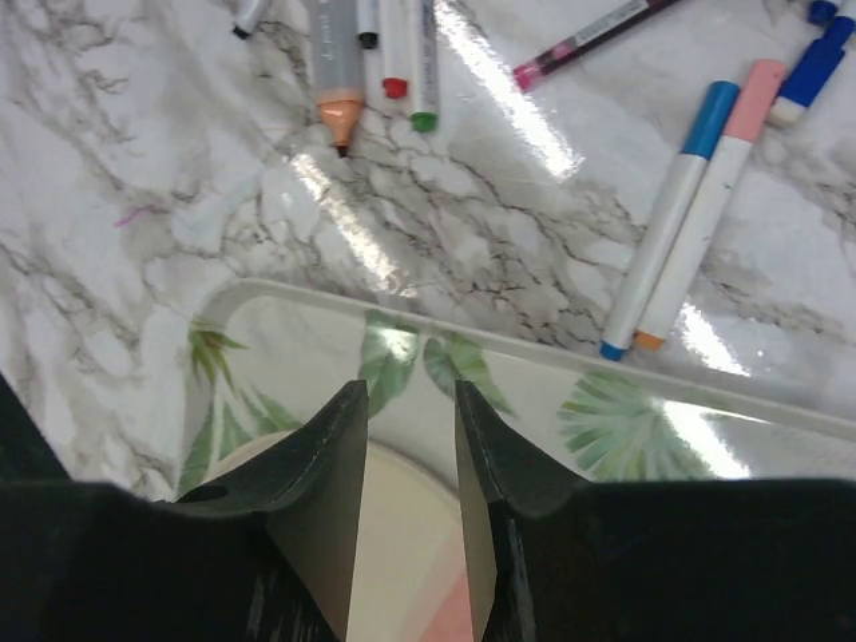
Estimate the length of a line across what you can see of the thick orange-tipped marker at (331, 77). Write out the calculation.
True size ≈ 2.3 cm
Edge pixels: (314, 79), (361, 76)
Size in pixels = √((361 - 314)² + (79 - 76)²) = 47 px
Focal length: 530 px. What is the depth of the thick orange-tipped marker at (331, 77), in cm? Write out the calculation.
Distance from the camera = focal length · true size / size in pixels = 530 · 2.3 / 47 = 25.9 cm
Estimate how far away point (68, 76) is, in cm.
31.1
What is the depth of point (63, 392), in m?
0.35
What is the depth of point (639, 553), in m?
0.03
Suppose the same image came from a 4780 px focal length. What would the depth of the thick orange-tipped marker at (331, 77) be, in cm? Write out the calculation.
Distance from the camera = focal length · true size / size in pixels = 4780 · 2.3 / 47 = 233.9 cm
